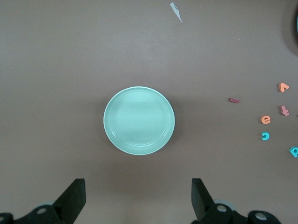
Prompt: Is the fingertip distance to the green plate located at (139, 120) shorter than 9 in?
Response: no

